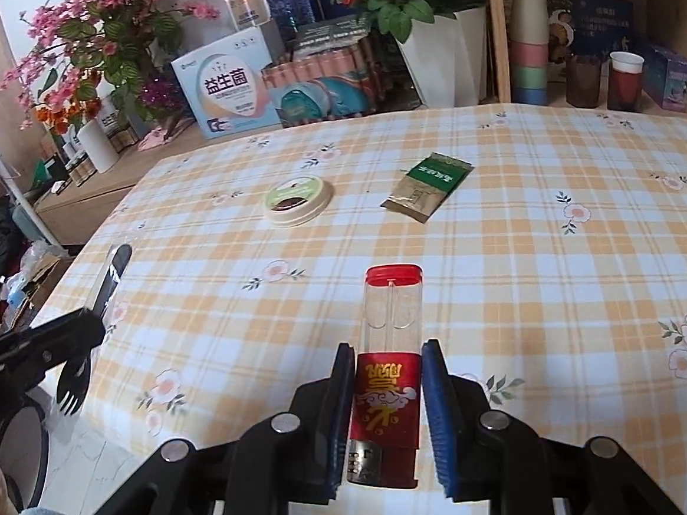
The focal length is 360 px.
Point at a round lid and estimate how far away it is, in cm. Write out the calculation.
Location: (381, 274)
Endpoints: (365, 276), (421, 274)
Size in the image = √((421 − 365)² + (276 − 274)²) = 56 px
Physical size ≈ 2.2 cm
Distance = focal length × physical size / size in the image = 360 × 2.2 / 56 = 14.1 cm
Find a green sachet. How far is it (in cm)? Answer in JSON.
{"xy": [434, 178], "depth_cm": 40.8}
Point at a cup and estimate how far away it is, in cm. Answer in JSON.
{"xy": [624, 96], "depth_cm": 50.3}
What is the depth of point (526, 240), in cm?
33.0
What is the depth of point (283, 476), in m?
0.063
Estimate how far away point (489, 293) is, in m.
0.298
